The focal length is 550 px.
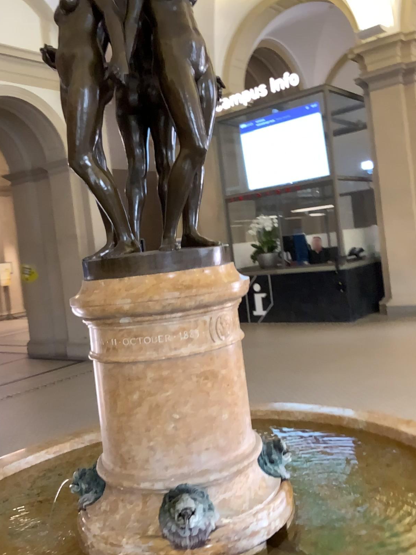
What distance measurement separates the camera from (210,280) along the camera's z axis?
58.4 inches

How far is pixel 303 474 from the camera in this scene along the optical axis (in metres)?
1.83

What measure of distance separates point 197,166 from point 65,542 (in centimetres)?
124

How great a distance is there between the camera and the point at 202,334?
1506mm

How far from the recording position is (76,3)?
1.52 m

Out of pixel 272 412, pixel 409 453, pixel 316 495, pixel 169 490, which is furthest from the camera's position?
pixel 272 412

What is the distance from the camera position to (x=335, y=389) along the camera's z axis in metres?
2.81

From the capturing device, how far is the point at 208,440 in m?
1.51

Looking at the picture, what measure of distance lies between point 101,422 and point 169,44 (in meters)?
1.07

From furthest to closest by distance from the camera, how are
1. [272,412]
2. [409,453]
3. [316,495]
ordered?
[272,412], [409,453], [316,495]

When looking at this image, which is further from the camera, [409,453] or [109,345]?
[409,453]

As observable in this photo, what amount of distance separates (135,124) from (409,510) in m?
1.49

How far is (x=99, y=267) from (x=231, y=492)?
2.33 ft

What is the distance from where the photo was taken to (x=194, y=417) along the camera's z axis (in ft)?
4.91

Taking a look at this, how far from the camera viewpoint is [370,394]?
103 inches

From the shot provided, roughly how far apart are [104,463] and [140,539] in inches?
9.9

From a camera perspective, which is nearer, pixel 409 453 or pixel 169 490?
pixel 169 490

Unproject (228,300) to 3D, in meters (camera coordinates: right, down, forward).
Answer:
(0.06, 0.06, 1.54)

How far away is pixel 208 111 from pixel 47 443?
5.26 ft

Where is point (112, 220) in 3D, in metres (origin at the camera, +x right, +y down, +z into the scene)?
(-0.28, -0.16, 1.59)

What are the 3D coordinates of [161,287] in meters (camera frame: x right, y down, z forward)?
(-0.12, 0.03, 1.44)

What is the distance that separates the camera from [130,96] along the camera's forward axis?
1750 mm
